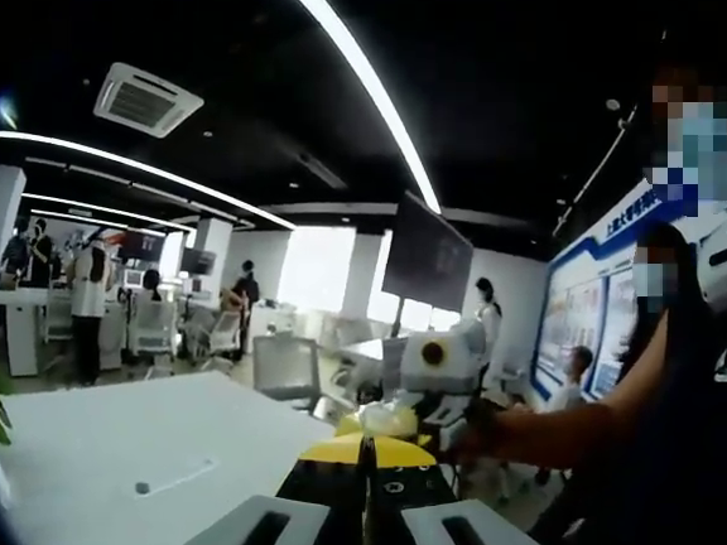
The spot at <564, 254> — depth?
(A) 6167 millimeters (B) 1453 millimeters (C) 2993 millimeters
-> (C) 2993 millimeters
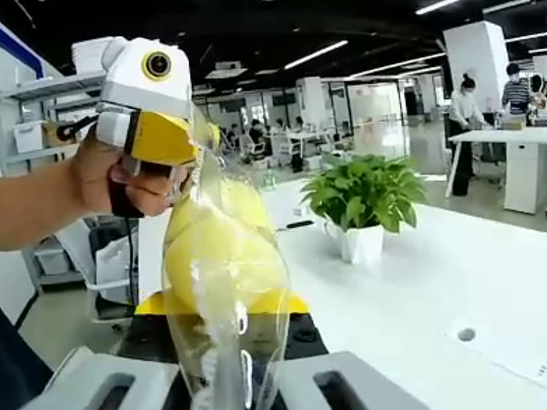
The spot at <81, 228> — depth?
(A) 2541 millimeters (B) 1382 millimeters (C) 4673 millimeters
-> (B) 1382 millimeters
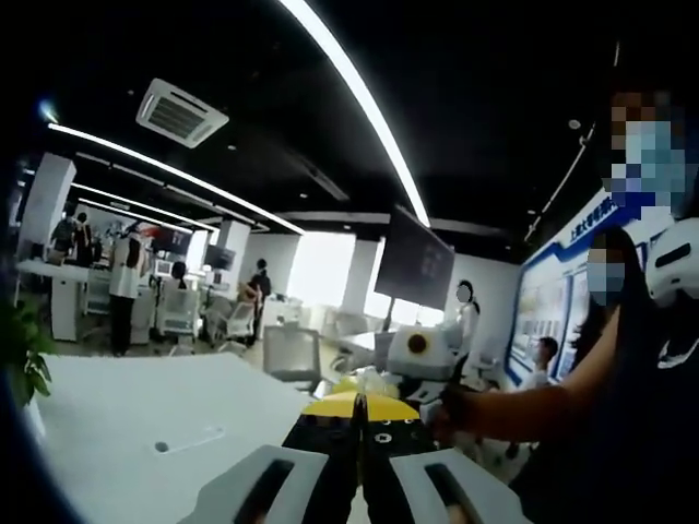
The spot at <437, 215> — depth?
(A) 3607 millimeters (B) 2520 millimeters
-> (A) 3607 millimeters
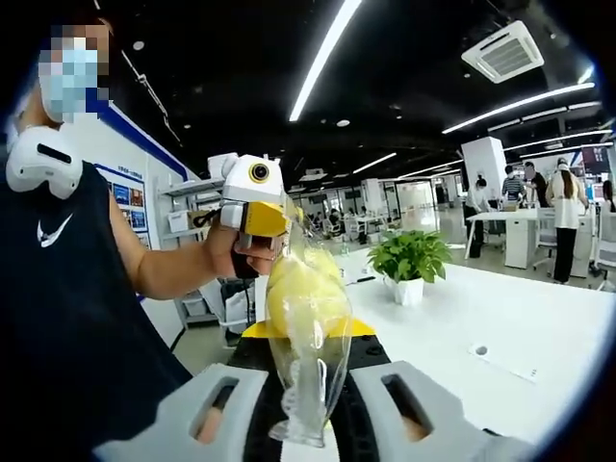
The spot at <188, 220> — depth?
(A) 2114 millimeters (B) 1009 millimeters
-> (A) 2114 millimeters
